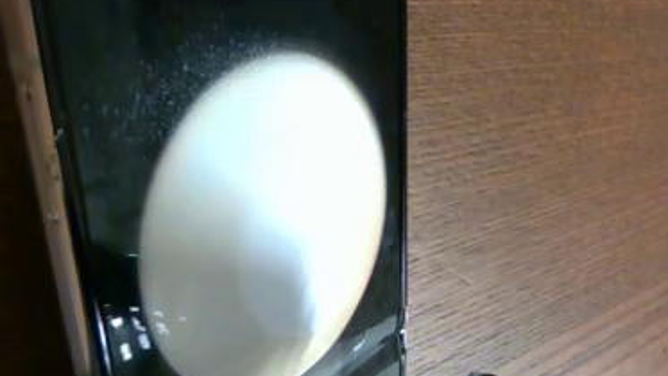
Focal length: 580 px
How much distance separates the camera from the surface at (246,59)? around 8.3cm
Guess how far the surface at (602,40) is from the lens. around 17.9cm
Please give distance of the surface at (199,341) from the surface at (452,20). around 9.2cm
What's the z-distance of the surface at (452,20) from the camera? around 13.5cm
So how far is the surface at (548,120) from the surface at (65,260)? around 13.8cm
